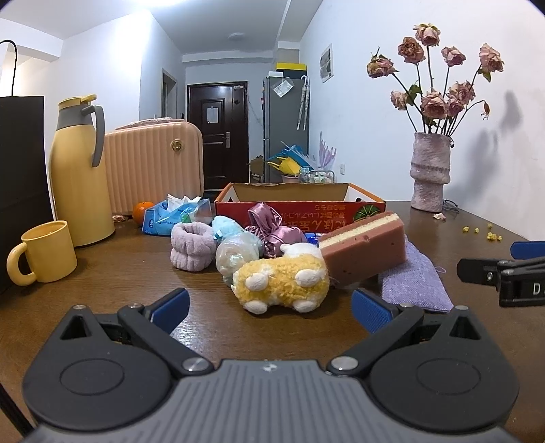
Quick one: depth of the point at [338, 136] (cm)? 206
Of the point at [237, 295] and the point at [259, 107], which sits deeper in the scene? point at [259, 107]
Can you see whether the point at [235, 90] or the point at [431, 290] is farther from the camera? point at [235, 90]
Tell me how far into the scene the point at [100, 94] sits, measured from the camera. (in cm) 217
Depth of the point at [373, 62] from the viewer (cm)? 47
